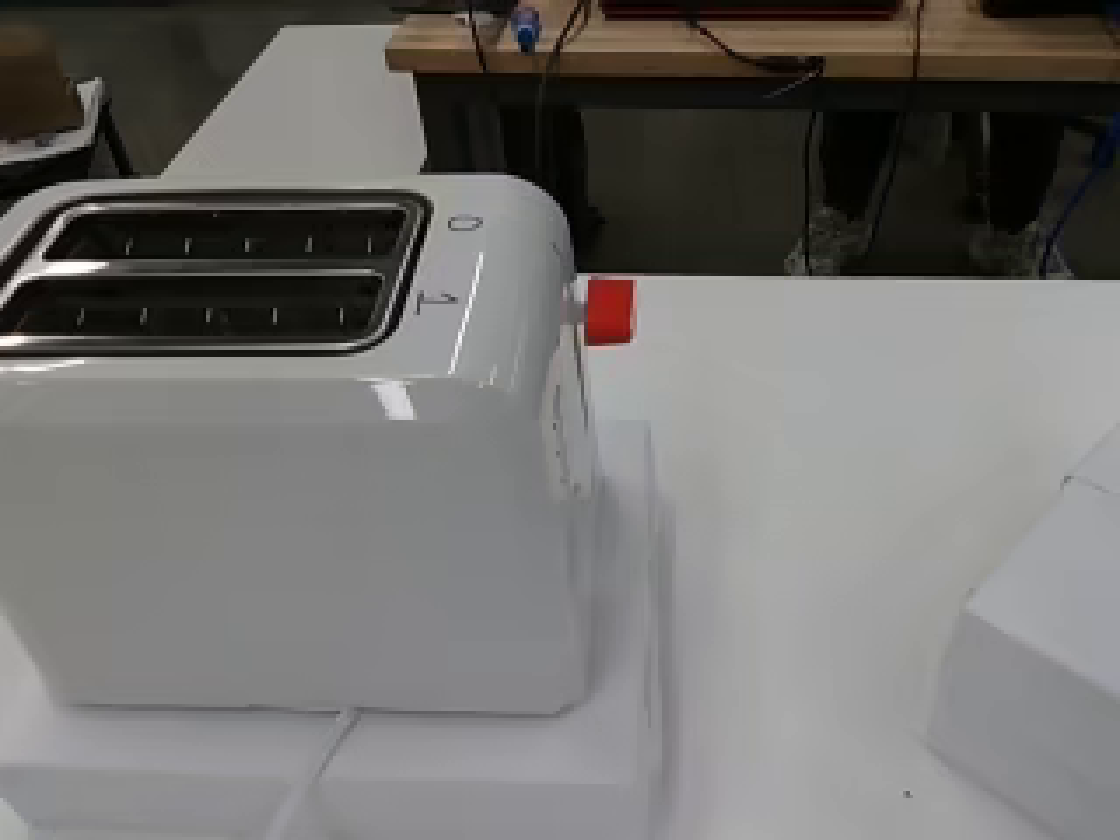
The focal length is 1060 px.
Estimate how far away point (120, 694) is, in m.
0.452
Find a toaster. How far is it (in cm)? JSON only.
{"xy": [302, 463], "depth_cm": 35.7}
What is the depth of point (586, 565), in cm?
46.7
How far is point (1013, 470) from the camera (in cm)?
60.9
